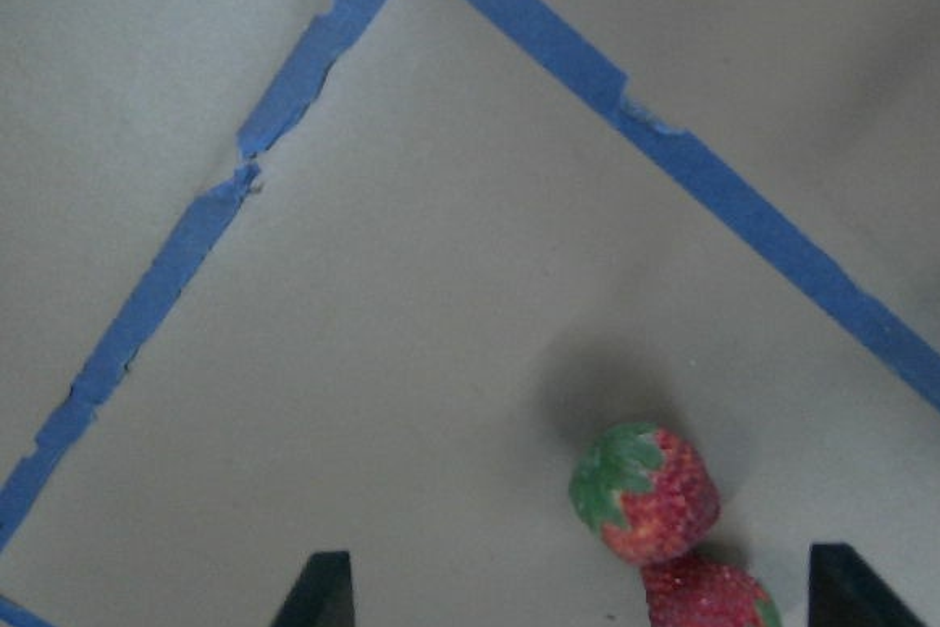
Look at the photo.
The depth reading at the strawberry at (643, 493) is 166 mm.
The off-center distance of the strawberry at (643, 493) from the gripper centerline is 15 mm to the right.
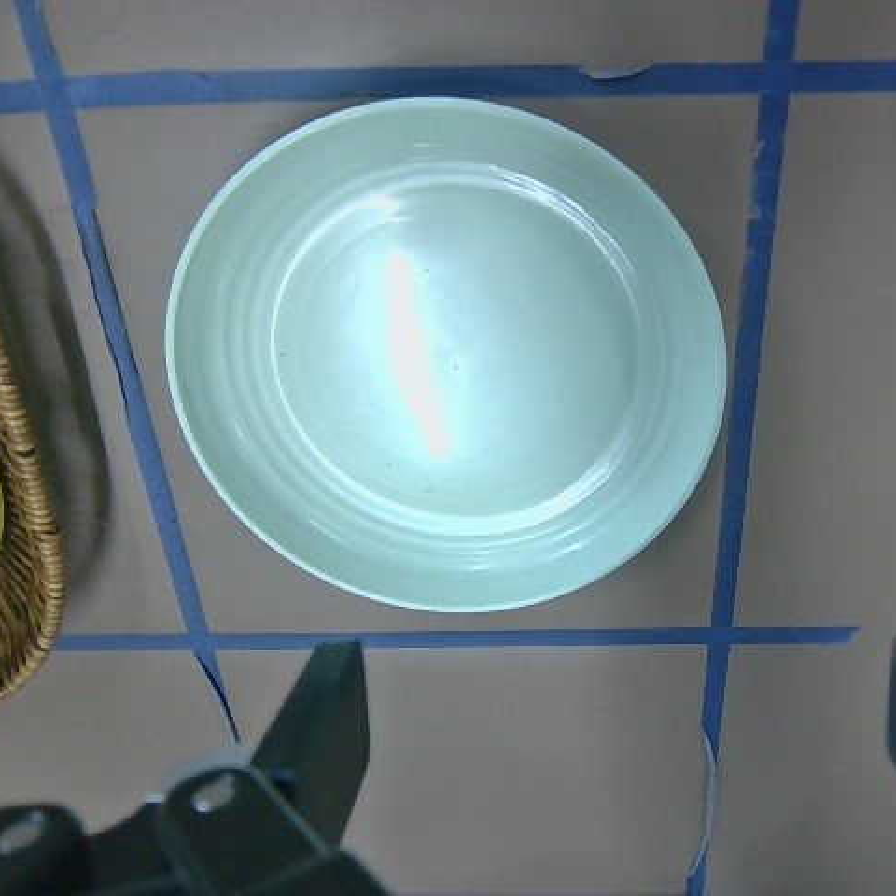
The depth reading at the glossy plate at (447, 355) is 322 mm.
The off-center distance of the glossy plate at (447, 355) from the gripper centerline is 58 mm to the left.
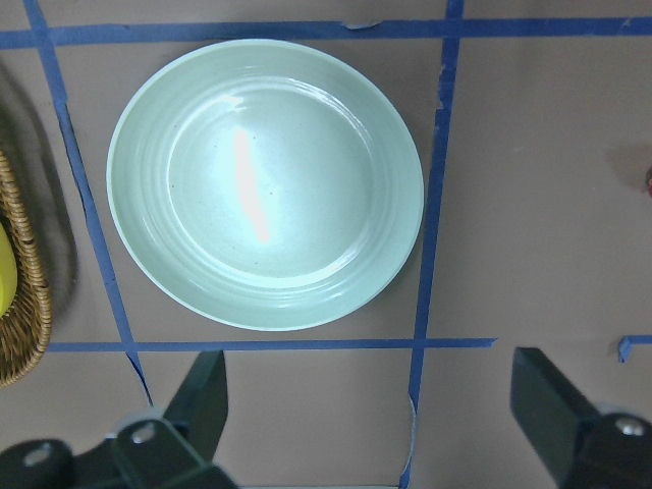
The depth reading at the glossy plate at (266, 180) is 310 mm.
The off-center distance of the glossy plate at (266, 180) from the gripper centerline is 59 mm to the left.
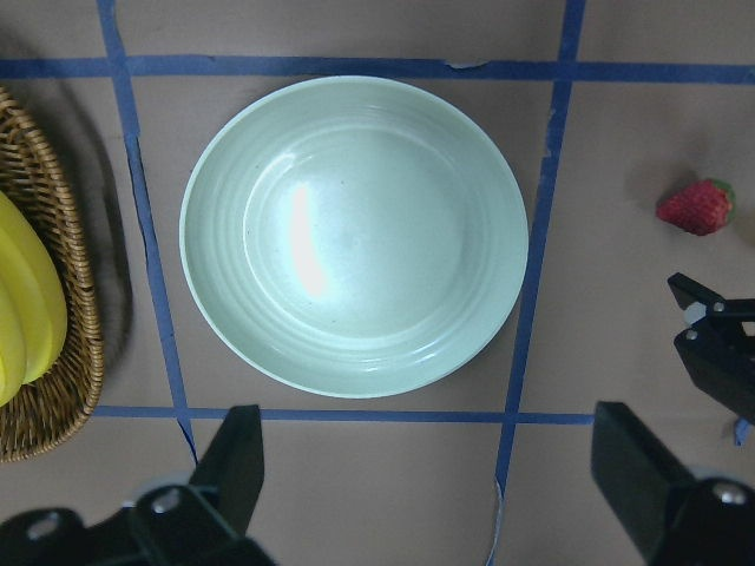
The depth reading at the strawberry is 296 mm.
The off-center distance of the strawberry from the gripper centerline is 155 mm to the right.
